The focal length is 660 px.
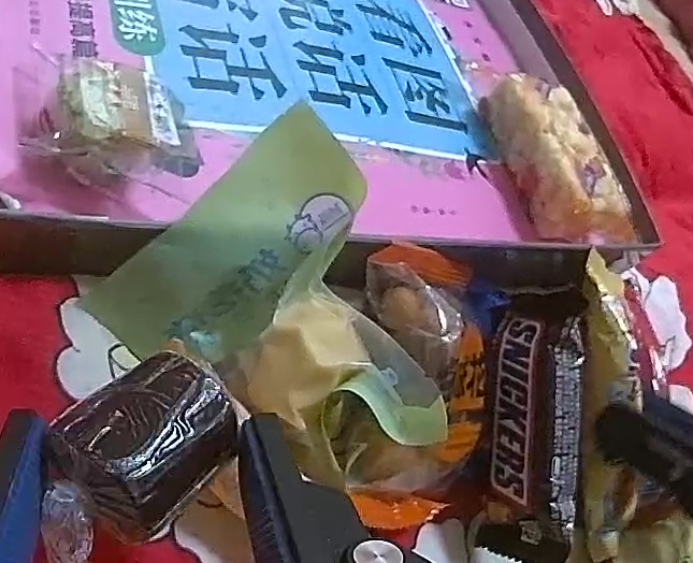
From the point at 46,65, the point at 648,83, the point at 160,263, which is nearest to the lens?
the point at 160,263

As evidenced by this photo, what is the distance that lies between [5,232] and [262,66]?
5.46 inches

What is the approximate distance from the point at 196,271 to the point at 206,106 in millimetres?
86

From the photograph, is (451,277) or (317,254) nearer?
(317,254)

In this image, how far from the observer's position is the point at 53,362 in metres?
0.150

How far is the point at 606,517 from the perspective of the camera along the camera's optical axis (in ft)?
0.712

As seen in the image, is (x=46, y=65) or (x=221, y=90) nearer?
(x=46, y=65)

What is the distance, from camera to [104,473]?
0.327 feet

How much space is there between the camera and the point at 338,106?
0.256 metres

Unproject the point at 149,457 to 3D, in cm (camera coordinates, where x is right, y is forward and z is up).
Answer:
(-3.2, 10.4, -3.0)

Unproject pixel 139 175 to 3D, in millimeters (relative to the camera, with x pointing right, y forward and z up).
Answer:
(-62, 191, 32)

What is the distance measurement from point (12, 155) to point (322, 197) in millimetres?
91

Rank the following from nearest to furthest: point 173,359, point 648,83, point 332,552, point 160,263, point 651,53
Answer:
point 332,552 → point 173,359 → point 160,263 → point 648,83 → point 651,53

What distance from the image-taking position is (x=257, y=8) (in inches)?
10.34

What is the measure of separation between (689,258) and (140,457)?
1.209 ft

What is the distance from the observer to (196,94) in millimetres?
221

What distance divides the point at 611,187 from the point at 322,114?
0.142 meters

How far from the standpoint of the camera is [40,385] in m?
0.146

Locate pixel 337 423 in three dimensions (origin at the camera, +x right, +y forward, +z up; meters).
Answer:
(-0.001, 0.157, -0.034)

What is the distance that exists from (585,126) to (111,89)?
229 millimetres

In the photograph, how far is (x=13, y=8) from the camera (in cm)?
19.6

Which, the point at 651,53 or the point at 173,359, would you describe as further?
the point at 651,53

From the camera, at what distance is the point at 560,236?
0.275m
